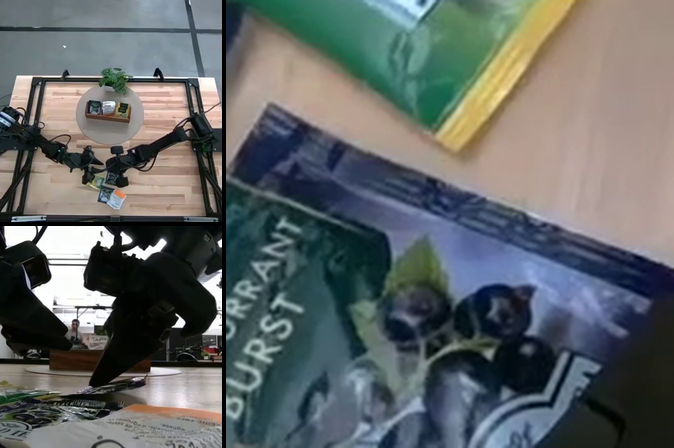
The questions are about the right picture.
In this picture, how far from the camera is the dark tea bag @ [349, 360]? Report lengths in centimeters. 11.5 centimetres.
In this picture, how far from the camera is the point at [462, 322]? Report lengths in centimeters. 11.3 centimetres.
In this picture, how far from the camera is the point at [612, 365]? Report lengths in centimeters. 8.2 centimetres.
